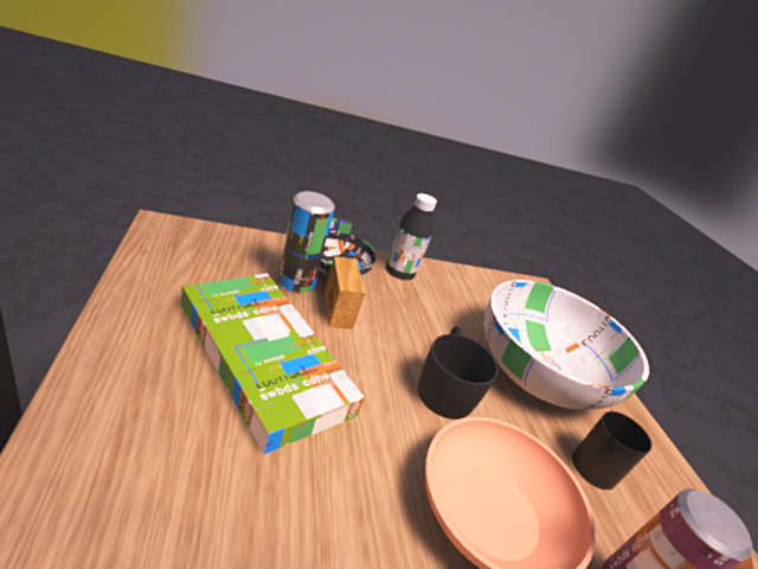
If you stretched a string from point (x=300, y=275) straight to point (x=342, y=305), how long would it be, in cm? 8
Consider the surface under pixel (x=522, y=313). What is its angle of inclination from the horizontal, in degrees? 54
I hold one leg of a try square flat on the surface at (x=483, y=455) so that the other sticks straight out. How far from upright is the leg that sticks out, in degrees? 35
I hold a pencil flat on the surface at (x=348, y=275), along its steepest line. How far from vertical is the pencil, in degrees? 90
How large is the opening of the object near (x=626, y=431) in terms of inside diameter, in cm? 5
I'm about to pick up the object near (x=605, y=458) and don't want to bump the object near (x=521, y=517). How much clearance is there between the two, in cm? 6
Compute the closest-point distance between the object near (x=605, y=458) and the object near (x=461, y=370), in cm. 12
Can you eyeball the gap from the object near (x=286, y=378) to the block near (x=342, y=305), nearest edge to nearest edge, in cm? 5
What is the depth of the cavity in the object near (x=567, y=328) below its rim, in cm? 8
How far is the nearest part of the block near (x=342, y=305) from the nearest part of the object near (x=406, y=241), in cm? 11
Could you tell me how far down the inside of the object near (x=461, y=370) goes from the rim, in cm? 6
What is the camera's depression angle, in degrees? 32
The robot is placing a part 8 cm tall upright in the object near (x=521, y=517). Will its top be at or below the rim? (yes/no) No
